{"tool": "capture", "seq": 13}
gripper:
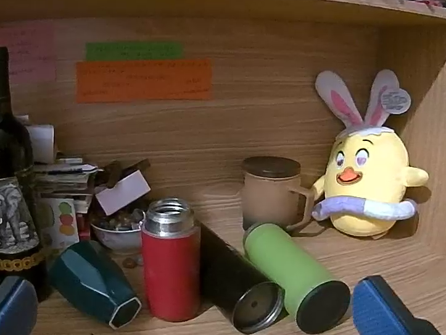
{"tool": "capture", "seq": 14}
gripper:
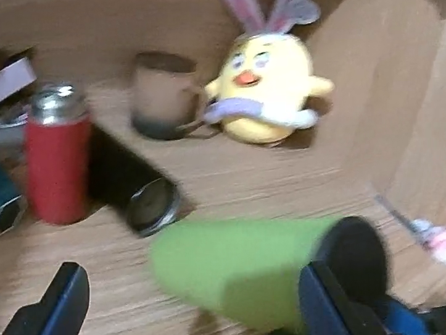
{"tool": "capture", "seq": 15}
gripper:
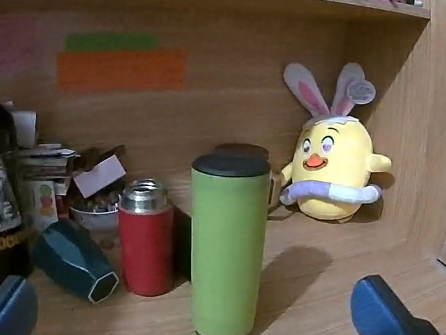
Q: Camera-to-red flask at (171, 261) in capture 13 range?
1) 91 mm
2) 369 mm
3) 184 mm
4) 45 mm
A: 2
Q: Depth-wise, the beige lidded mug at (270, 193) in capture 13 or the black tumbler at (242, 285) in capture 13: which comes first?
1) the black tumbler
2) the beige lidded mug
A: 1
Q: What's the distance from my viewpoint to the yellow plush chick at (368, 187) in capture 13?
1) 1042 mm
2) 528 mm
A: 2
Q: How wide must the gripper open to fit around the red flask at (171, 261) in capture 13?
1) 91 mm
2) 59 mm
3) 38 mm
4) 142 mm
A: 2
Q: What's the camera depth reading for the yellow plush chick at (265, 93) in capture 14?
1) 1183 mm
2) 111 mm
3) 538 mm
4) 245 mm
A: 3
